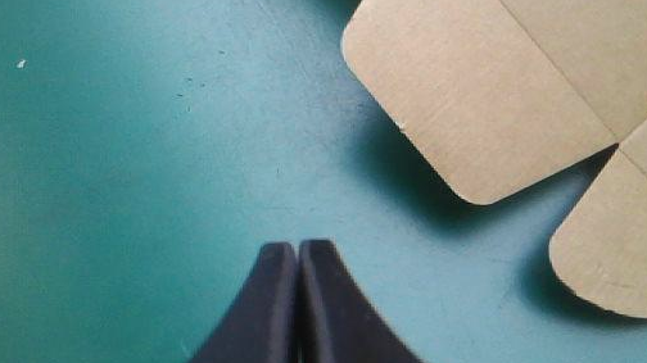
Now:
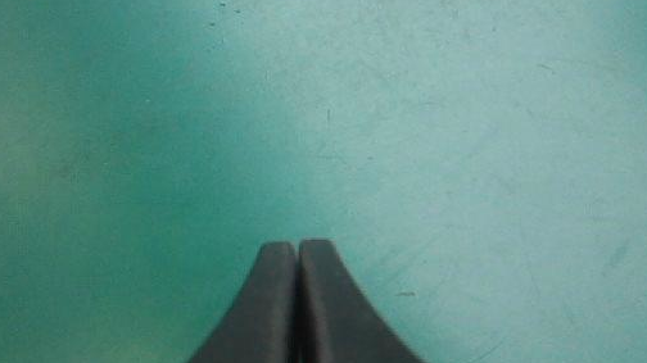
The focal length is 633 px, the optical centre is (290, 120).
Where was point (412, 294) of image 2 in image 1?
hidden
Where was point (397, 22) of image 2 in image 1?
[335, 98]
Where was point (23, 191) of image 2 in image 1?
[2, 236]
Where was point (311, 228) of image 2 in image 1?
hidden
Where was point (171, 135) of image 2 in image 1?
[140, 188]
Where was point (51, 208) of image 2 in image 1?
[28, 251]
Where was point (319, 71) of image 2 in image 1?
[270, 136]
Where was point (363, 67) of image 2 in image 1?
[307, 134]
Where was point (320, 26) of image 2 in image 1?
[271, 99]
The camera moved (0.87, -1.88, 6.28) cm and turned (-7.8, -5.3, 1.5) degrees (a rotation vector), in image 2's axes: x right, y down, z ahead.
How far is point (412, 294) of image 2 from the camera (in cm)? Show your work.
Match in image 1: hidden, so can't triangulate
Estimated depth ≈ 30.9 cm
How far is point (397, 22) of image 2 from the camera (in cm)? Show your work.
Match in image 1: (335, 98)
Lens distortion: small
Without the rotation = (335, 98) rotated by (7.8, 5.3, -1.5) degrees = (394, 8)
Disparity in y = 8 - 22 = -14 px
Pixels from centre = 8 - 120 = -112 px
Depth = (focal length × move down - pixels from centre × move ahead) / disparity = (633 × (-1.88) - (-112) × 6.28) / (-14) = (-1190.04 - (-703.36)) / (-14) = -486.68 / (-14) = 34.8 cm
